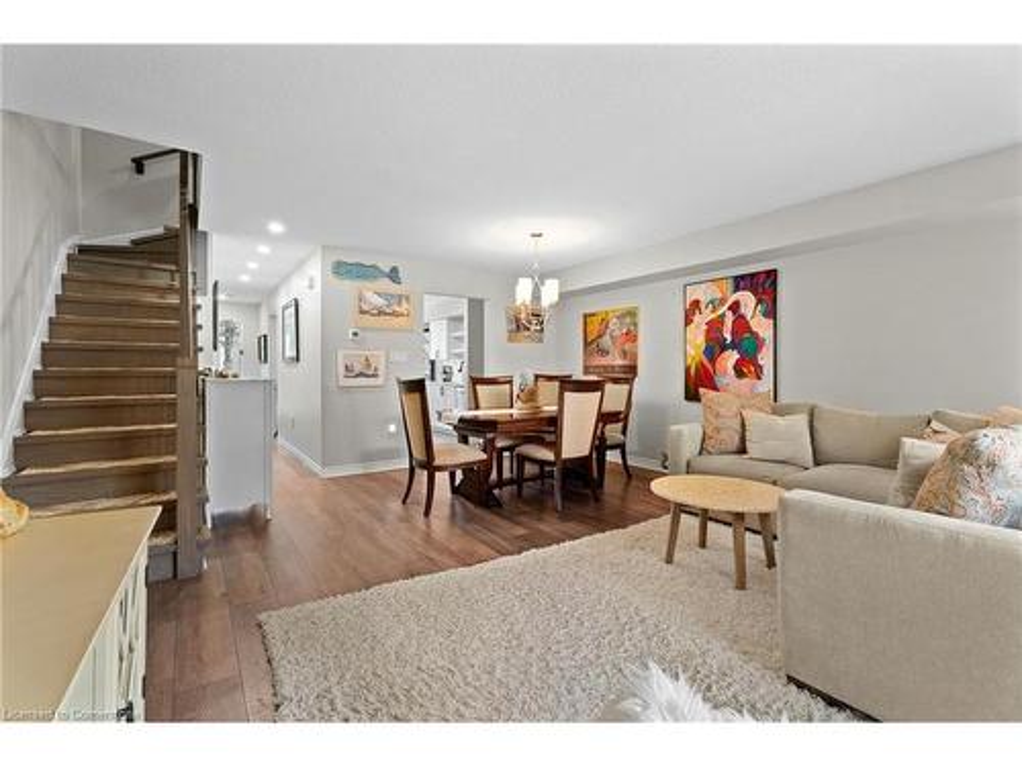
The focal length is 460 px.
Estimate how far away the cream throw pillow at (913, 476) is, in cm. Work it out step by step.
Endpoints: (922, 438), (909, 507)
Actual span ≈ 26.3 cm
Span in pixels = √((922 - 909)² + (507 - 438)²) = 70 px
Depth = focal length · actual span / span in pixels = 460 · 26.3 / 70 = 172.8 cm
